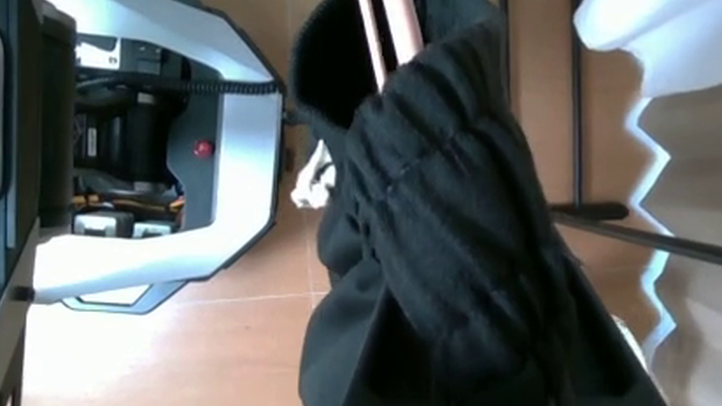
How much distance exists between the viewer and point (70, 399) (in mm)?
1243

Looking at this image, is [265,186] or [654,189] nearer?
[265,186]

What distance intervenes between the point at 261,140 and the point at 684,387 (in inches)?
39.27

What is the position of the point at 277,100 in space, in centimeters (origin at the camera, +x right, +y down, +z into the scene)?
(-13.4, -17.0, 99.1)

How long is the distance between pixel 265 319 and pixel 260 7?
2.146 ft

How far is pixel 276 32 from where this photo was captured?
1237 mm

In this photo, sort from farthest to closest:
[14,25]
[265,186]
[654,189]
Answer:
[654,189], [265,186], [14,25]

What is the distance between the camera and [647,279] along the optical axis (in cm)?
127.1

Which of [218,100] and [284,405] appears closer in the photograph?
[218,100]

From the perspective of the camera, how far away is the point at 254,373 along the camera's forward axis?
4.132ft

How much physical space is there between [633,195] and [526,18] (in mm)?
474

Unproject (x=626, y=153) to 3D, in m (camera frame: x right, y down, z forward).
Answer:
(0.618, -0.119, 1.263)

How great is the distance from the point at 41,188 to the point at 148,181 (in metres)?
0.628

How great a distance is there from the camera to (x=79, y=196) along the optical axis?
1136 millimetres

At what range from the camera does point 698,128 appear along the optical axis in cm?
106.5

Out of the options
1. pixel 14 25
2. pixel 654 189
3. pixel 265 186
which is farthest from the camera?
pixel 654 189

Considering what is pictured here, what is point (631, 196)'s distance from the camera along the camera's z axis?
1.269 metres

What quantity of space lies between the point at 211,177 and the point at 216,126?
86 millimetres

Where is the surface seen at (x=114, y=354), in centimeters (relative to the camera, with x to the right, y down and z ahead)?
(-51.2, 32.1, 124.3)

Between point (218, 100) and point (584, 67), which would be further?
point (584, 67)

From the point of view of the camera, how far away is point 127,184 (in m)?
1.040

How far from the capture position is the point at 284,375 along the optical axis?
1261 millimetres

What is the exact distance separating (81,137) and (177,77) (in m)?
0.178
